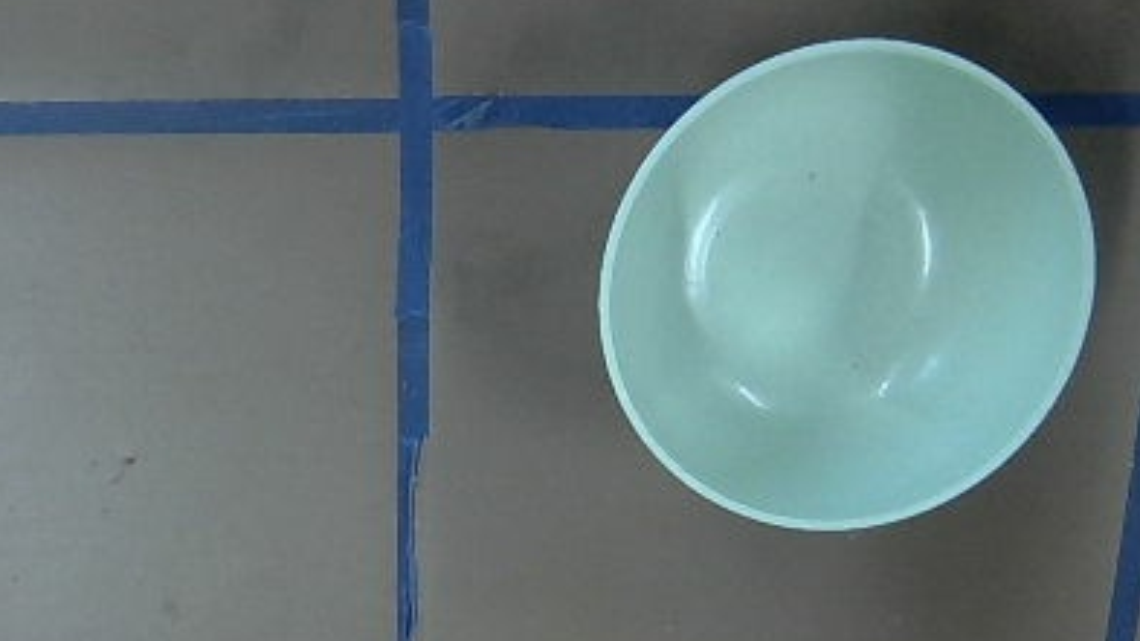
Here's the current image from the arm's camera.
The width of the green bowl seen at (x=845, y=303) is 132 mm.
